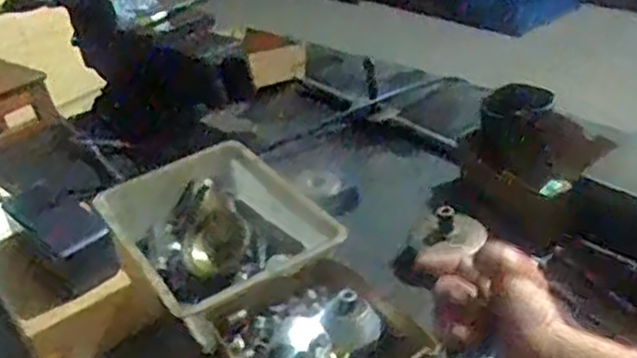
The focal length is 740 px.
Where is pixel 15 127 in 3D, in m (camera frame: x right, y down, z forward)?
(-0.761, -0.129, 1.860)

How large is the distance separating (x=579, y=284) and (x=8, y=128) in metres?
1.60

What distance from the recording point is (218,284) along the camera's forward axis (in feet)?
2.32

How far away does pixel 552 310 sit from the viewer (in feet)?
1.51

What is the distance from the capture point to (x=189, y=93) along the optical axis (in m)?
1.06

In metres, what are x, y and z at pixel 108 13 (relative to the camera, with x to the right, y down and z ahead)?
(-0.293, -0.231, 1.031)

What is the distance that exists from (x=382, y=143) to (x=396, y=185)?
102mm

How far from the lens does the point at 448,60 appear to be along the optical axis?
119.8cm

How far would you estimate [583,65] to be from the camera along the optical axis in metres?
1.05

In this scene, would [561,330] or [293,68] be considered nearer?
[561,330]

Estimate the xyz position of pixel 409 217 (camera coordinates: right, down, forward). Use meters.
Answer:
(0.097, 0.041, 0.785)

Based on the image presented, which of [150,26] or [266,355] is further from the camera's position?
[150,26]

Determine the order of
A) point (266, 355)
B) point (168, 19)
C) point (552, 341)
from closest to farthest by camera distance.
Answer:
point (552, 341) < point (266, 355) < point (168, 19)

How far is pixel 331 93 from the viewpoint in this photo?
1091mm

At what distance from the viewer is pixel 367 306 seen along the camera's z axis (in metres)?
0.62

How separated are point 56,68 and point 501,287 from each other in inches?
62.51

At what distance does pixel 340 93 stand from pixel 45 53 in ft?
3.49

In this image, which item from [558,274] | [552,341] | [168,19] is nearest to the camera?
[552,341]

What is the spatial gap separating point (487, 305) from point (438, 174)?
396 millimetres

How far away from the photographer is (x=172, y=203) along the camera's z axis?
2.737ft

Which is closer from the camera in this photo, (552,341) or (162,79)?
(552,341)

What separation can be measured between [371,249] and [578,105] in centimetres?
54.2

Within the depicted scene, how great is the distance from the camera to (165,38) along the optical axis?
1.02 m
